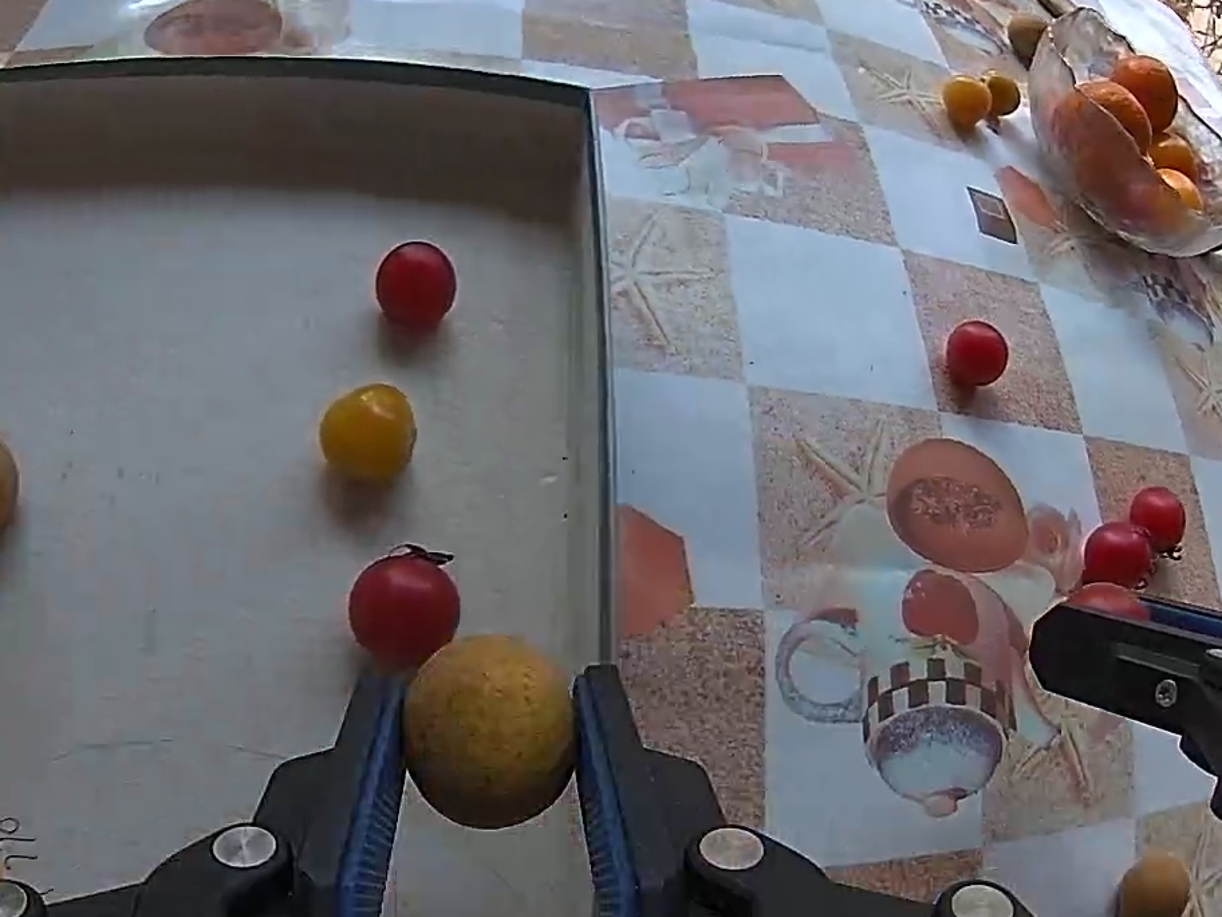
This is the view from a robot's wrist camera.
<question>A rope from the camera is just long enough to reach the red cherry tomato near <418, 284>. Would it reach the round yellow-green fruit near <485, 725> too?
A) yes B) no</question>
<answer>A) yes</answer>
<question>Would a student be correct in claiming the camera is closer to the round yellow-green fruit near <485, 725> than to the red cherry tomato near <418, 284>?
A) yes B) no</question>
<answer>A) yes</answer>
